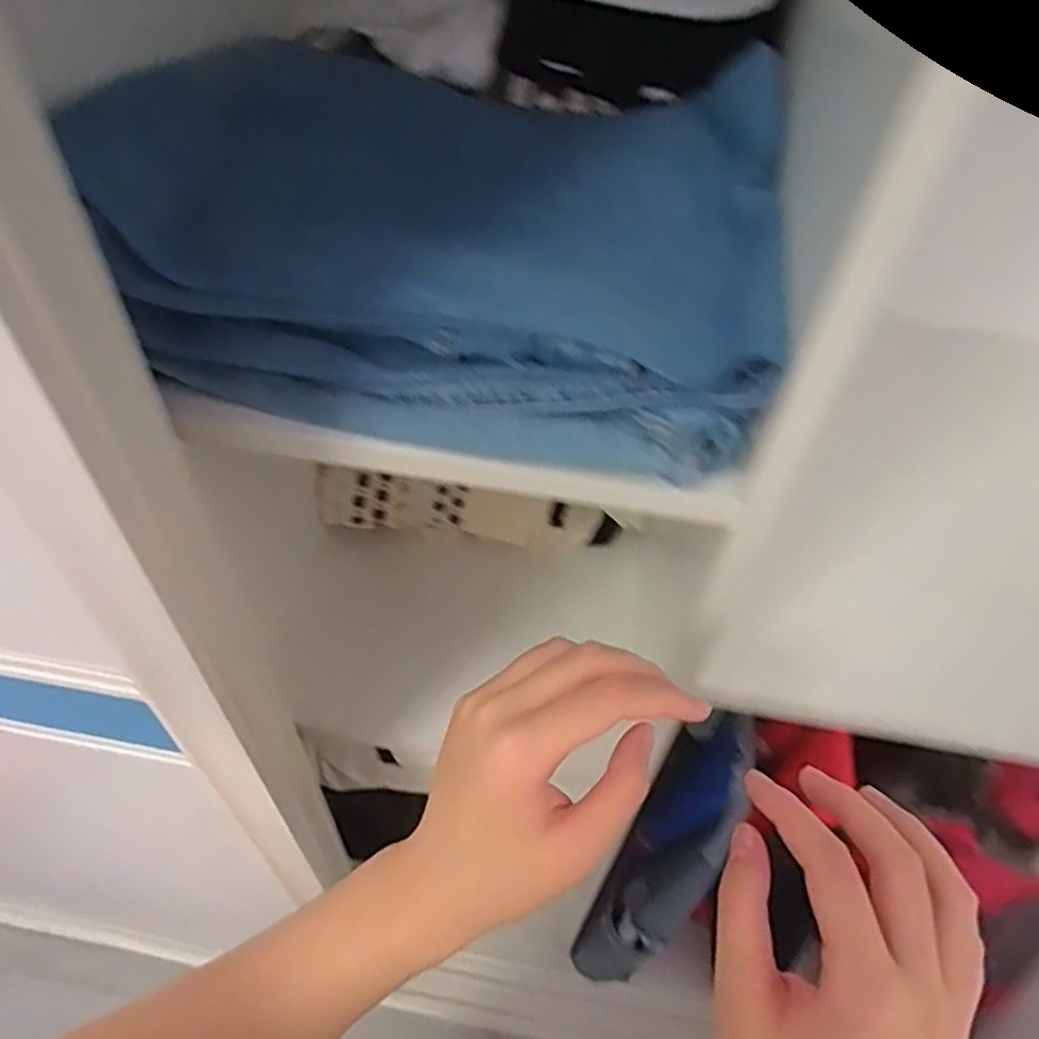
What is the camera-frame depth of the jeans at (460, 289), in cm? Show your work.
Opposite edges: (103, 258), (785, 267)
Physical span parallel to the image plane ≈ 37.2 cm
Apparent span = √((785 − 103)² + (267 − 258)²) = 682 px
Focal length ≈ 730 px
Distance = focal length × physical span / apparent span = 730 × 37.2 / 682 = 39.8 cm
